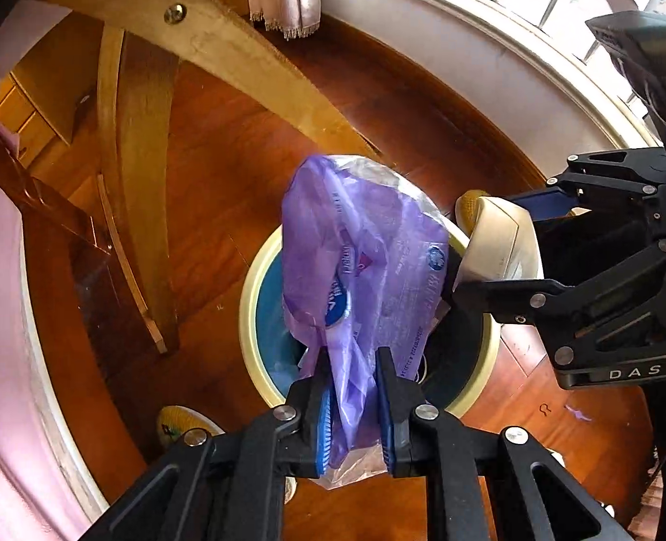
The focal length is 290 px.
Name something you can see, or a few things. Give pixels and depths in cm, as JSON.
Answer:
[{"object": "purple bag", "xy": [366, 263], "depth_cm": 10.6}]

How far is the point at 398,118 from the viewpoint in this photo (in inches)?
25.64

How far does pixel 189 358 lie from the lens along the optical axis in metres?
0.468

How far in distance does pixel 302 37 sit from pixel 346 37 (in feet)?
0.565

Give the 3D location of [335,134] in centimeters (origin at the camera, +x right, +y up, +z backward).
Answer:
(0.0, 15.3, -30.6)

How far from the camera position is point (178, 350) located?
0.470m

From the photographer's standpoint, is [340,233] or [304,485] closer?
[340,233]

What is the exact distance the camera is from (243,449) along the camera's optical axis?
0.198 feet

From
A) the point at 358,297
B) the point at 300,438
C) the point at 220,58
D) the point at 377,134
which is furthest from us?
the point at 377,134

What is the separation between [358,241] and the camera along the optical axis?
10.5 centimetres

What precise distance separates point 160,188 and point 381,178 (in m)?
0.207

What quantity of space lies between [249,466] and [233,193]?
0.590 metres

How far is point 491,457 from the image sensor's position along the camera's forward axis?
0.055 meters

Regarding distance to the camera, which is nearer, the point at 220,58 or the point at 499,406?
the point at 220,58

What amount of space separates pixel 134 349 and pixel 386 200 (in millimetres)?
568

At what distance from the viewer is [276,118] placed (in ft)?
2.131

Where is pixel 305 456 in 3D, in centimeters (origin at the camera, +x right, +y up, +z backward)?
(-0.8, -4.6, -6.2)

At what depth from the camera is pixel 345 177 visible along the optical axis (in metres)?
0.119
